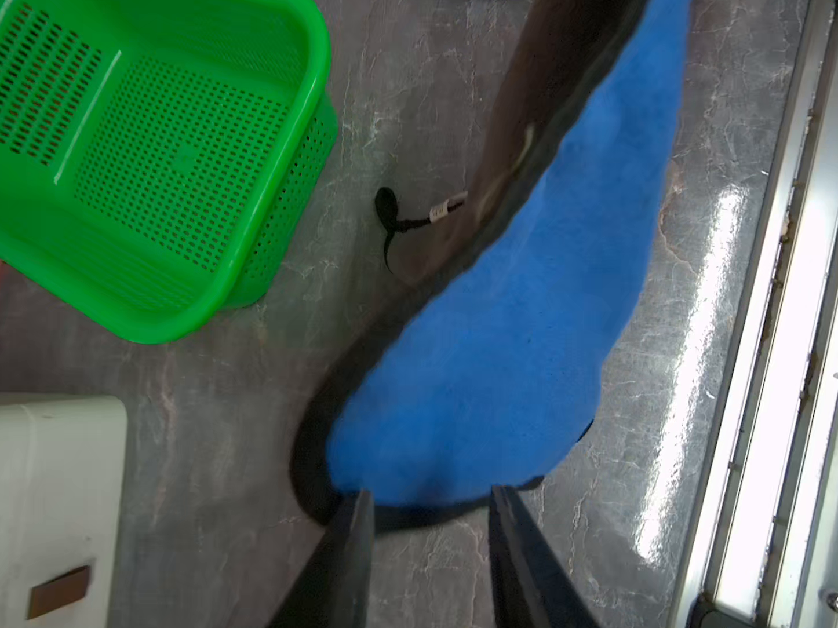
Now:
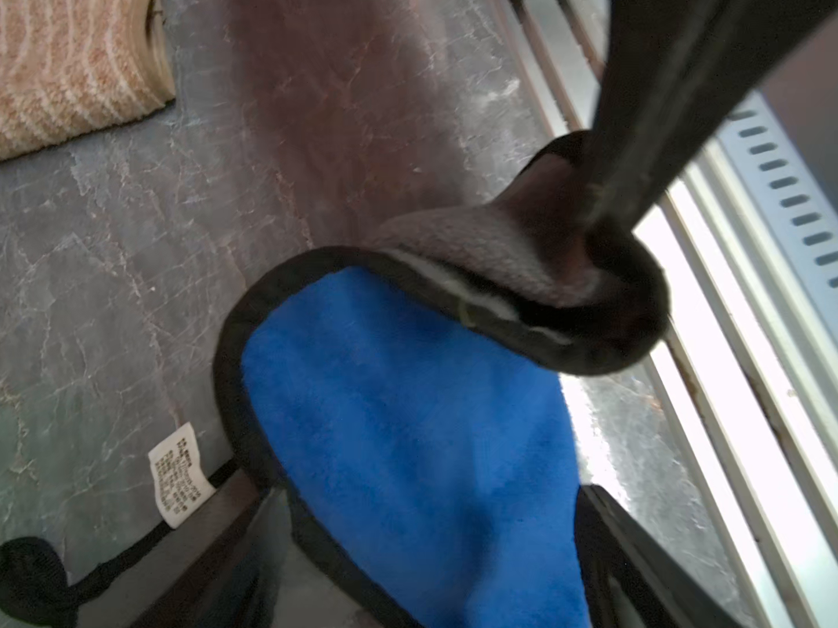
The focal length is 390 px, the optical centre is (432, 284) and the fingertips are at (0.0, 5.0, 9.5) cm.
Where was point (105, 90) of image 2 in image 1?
out of view
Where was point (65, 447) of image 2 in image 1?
[414, 156]
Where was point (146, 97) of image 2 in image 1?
out of view
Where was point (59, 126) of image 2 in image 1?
out of view
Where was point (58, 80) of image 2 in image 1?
out of view
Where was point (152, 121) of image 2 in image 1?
out of view
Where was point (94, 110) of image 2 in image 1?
out of view
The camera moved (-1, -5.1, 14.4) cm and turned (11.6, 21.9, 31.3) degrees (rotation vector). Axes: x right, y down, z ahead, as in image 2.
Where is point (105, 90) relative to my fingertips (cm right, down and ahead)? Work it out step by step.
Same point in image 1: out of view, so can't triangulate
Depth by eye: about 20.3 cm
Right of the camera: about -17.1 cm
Down from the camera: about -9.5 cm
From the fingertips = (right, down, depth) - fingertips = (-17.1, -9.5, 20.3) - (0.0, 5.0, 9.5) = (-17.1, -14.5, 10.8) cm
If I closed now, would that point be between the fingertips? no
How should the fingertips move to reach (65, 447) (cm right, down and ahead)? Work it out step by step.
Same point in image 1: (414, 156)
Lens distortion: small
Without the rotation = (414, 156) rotated by (-11.6, -21.9, -31.3) degrees = (215, 298)
Parallax in x = 215 - 65 = 150 px
Pixels from centre = 215 - 432 = -217 px
Depth = (focal length * move right - pixels from centre * move ahead) / parallax = (390 * (-1) - (-217) * 14.4) / 150 = (-390 - (-3124.8)) / 150 = 2734.8 / 150 = 18.2 cm
Right of the camera: about -17.2 cm
Down from the camera: about 7.2 cm
From the fingertips = (right, down, depth) - fingertips = (-17.2, 7.2, 18.2) - (0.0, 5.0, 9.5) = (-17.2, 2.2, 8.7) cm
If I closed now, would that point be between the fingertips? no
